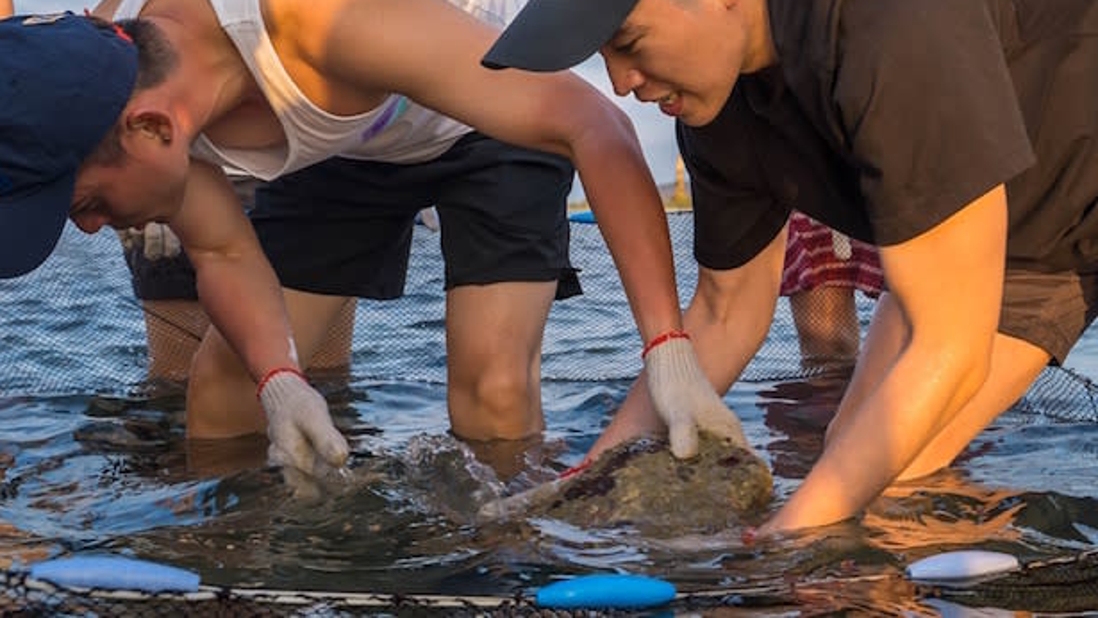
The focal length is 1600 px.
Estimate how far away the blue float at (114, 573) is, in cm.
263.3
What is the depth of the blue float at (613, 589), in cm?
268.0
